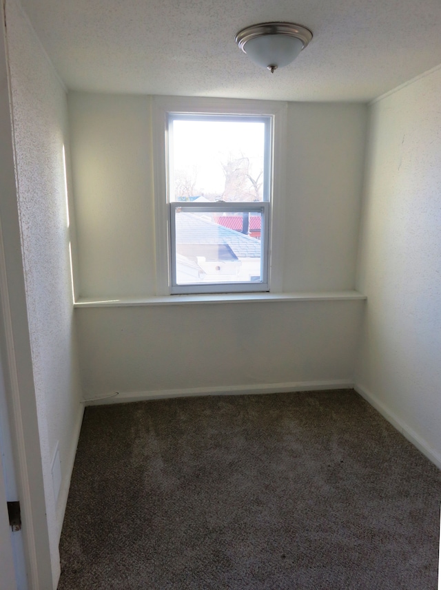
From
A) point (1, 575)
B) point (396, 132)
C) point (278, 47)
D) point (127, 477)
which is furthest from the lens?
point (396, 132)

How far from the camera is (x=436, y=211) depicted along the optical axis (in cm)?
223

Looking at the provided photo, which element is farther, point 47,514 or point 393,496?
point 393,496

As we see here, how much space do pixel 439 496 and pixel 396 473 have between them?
223 millimetres

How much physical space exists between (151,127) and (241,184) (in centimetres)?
77

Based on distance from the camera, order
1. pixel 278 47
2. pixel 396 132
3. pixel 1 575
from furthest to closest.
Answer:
pixel 396 132, pixel 278 47, pixel 1 575

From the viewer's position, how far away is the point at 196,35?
1.75m

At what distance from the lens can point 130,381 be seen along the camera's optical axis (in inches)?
117

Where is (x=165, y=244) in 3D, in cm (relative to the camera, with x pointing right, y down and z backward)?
(-42, -38, -291)

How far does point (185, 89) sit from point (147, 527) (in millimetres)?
2551

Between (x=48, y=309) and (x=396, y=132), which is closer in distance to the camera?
(x=48, y=309)

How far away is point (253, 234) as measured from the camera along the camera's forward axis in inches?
120

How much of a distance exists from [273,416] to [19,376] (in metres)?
1.89

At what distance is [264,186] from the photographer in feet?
9.83

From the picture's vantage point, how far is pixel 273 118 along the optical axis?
113 inches

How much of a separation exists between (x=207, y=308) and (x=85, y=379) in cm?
106

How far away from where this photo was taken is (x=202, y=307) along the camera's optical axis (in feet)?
9.57

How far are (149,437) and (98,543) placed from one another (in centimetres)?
82

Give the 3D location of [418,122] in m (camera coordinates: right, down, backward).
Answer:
(1.20, -1.05, -2.36)

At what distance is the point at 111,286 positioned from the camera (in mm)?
2926

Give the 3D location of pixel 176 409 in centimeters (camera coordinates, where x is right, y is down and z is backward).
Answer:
(-33, 84, -286)

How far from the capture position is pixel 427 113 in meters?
2.27

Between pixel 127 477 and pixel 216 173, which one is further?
pixel 216 173
